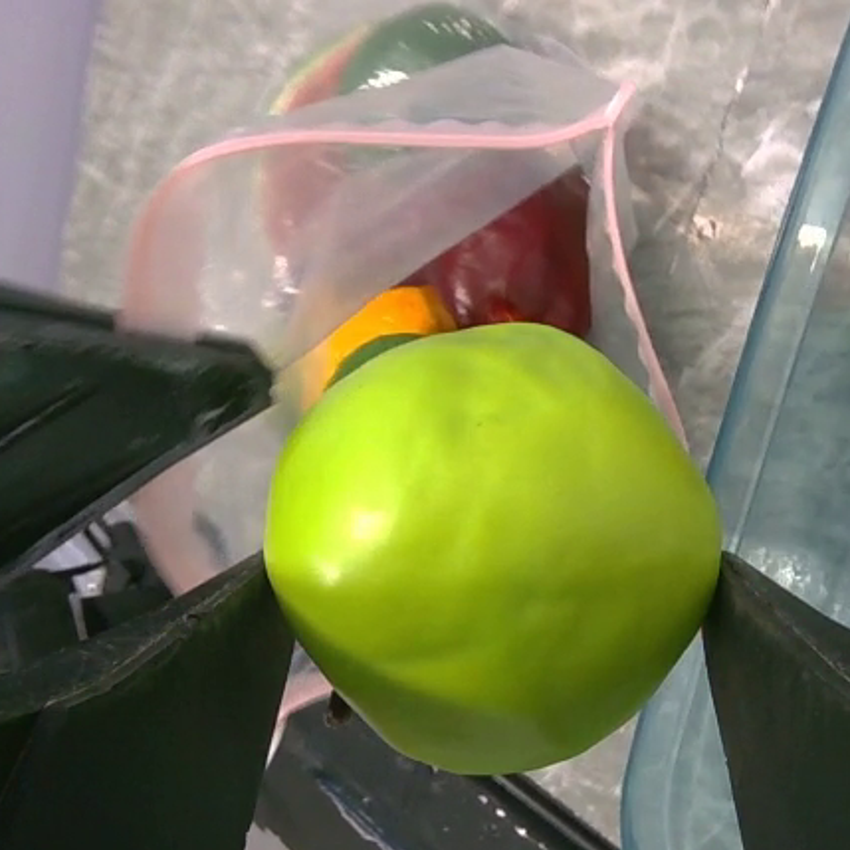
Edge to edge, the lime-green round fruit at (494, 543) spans 6.7cm.
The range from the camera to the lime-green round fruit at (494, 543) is 11.0cm.
